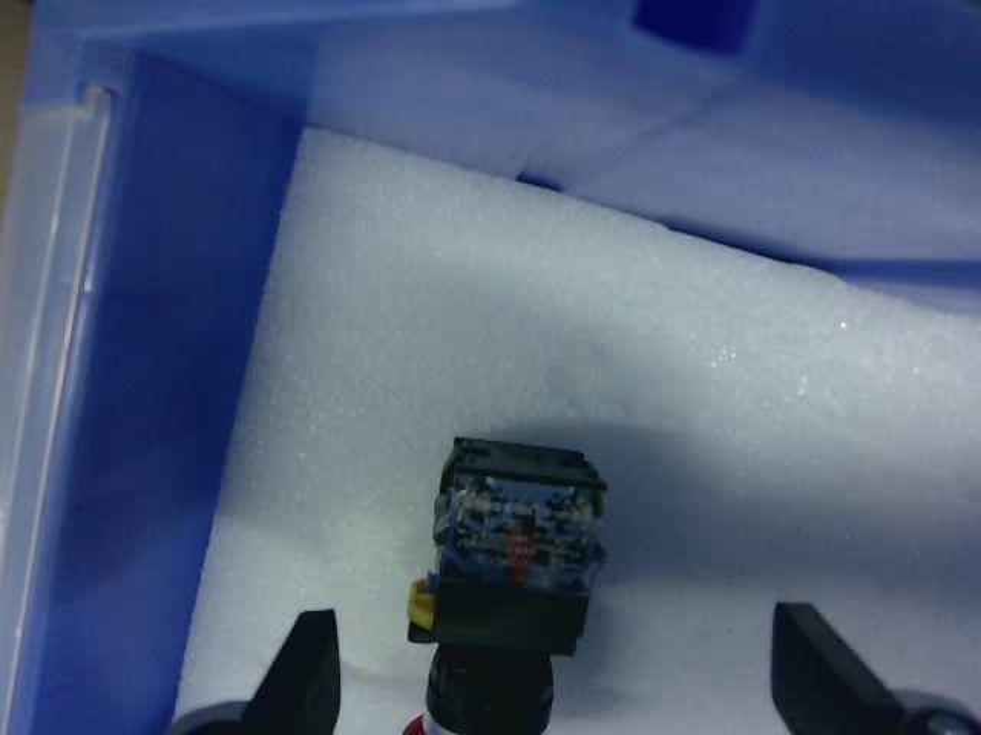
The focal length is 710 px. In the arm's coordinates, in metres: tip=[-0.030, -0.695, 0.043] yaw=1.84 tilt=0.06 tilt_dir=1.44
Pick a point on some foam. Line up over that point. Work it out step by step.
Foam: at (774, 417)
Where the gripper would land: (549, 624)
Gap right in the picture ≈ 0.060 m
Gap up in the picture ≈ 0.041 m
Picture right, in the arm's axes = (cos(yaw), sin(yaw)) = (cos(1.84), sin(1.84)) = (-0.266, 0.964)
Picture up, in the arm's axes = (-sin(yaw), cos(yaw)) = (-0.964, -0.266)
Move = gap right * picture right + gap up * picture up = 0.060 * (-0.266, 0.964) + 0.041 * (-0.964, -0.266) = (-0.055, 0.047) m
Goal = tip + move = (-0.030, -0.695) + (-0.055, 0.047) = (-0.085, -0.648) m
Distance to move = sqrt((-0.055)^2 + 0.047^2) = 0.072 m
Lined up already (within 0.02 m)? 0.072 >= 0.02, so no
